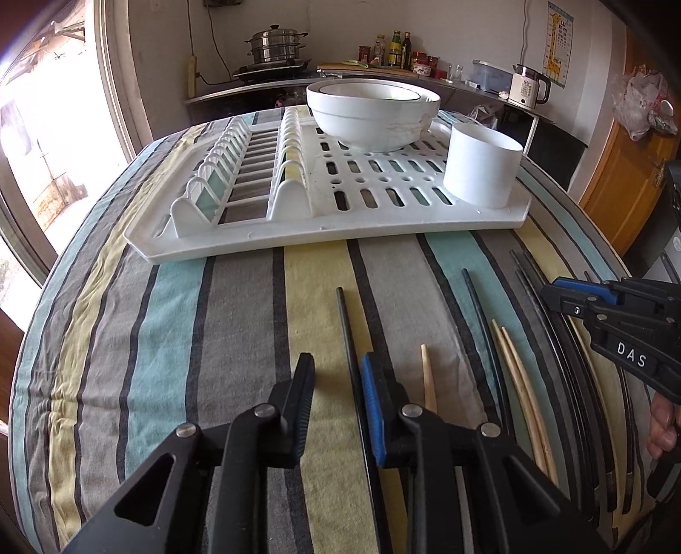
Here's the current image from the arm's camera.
Q: Check if point (155, 105) is closer to camera than point (469, 258).
A: No
Q: Check if point (223, 209) is closer to camera than point (299, 447).
A: No
Q: Check if point (241, 232) is closer to camera than point (194, 375).
A: No
Q: Find the distance between point (241, 232) and point (299, 447). (Unit: cm) No need to be exact. Answer in a sentence.
A: In the real scene, point (241, 232) and point (299, 447) are separated by 15 centimeters, point to point.
Q: I need the actual distance from point (403, 204) to point (469, 258), not the on-screen one. (Unit: cm) No need to be exact. Answer in a sentence.
A: The distance of point (403, 204) from point (469, 258) is about 7 centimeters.
Q: need distance point (223, 209) to point (194, 375)
(Unit: cm) No need to be exact. Answer in a sentence.
A: Point (223, 209) and point (194, 375) are 14 centimeters apart.
